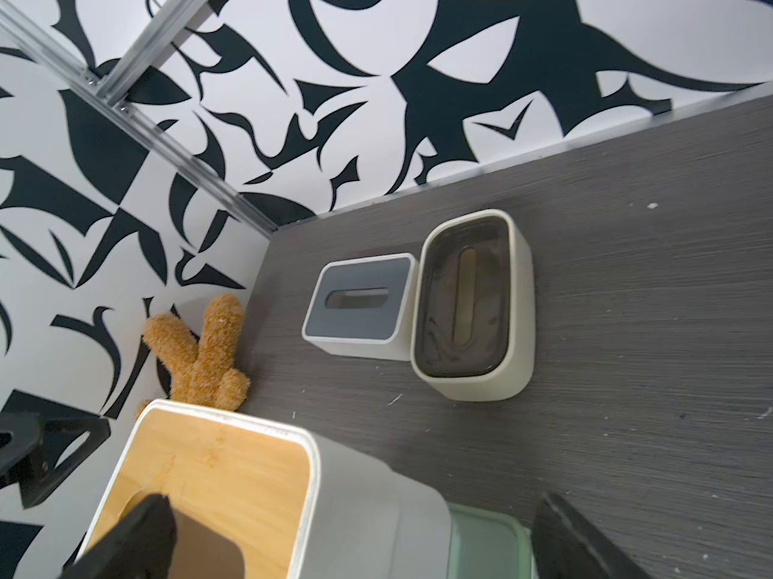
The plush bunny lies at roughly 69.9 centimeters from the camera.
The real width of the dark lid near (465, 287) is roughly 10.4 centimeters.
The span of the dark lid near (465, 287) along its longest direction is 18.0 centimeters.
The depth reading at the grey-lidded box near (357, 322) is 54.7 centimeters.
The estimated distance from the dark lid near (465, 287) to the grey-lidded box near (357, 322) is 15.8 centimeters.
